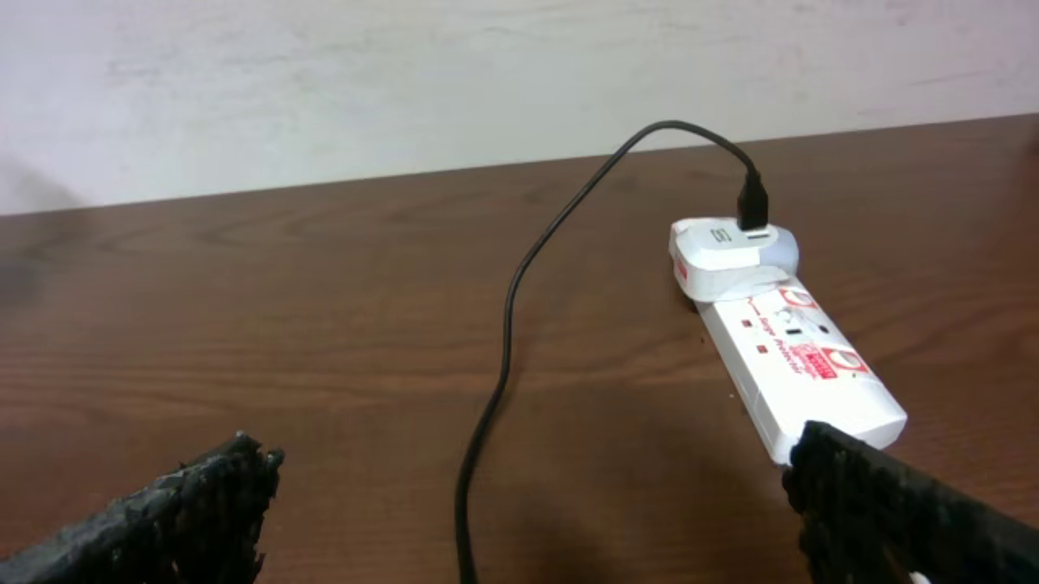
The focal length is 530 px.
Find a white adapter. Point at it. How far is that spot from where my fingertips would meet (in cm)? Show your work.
Where the fingertips would meet: at (513, 483), depth ≈ 9.5 cm
White adapter: at (734, 261), depth ≈ 31.2 cm
Forward = object depth − fingertip depth = 31.2 − 9.5 = 21.7 cm
Right of the fingertips ≈ 13.0 cm
Down from the fingertips ≈ -5.1 cm
Distance = √(forward² + right² + down²) = √(21.7² + 13.0² + (-5.1)²) = 25.8 cm
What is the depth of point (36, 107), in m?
0.558
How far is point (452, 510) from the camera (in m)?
0.257
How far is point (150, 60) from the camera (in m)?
0.532
